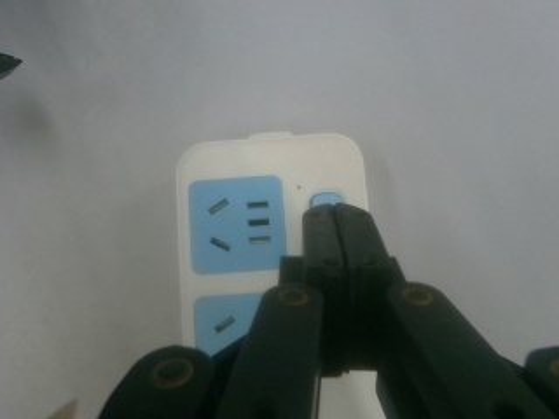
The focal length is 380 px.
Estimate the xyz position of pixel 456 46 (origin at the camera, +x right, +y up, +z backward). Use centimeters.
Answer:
(8.4, 7.7, -17.4)

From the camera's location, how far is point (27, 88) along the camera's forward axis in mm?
179

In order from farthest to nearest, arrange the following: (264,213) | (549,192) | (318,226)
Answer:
(549,192) > (264,213) > (318,226)

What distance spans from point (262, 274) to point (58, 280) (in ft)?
0.313

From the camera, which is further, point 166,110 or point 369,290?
point 166,110

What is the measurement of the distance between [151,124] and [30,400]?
128mm

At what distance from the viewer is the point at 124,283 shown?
0.169 meters

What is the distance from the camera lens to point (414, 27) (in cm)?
17.6

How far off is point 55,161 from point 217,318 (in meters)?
0.106

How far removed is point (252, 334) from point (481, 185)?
147mm

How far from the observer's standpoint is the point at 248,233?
5.49 inches

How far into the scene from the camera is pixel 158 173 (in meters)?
0.173

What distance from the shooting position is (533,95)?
17.1 cm

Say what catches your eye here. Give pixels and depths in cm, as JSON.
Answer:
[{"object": "small blue switch", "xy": [327, 196], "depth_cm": 14.1}, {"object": "strip", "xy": [269, 157], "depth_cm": 14.3}]

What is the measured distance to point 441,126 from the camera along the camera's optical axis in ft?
0.562

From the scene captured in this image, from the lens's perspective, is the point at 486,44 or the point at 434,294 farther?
the point at 486,44

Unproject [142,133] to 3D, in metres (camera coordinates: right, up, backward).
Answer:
(-0.062, 0.034, -0.175)

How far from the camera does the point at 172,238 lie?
170 mm
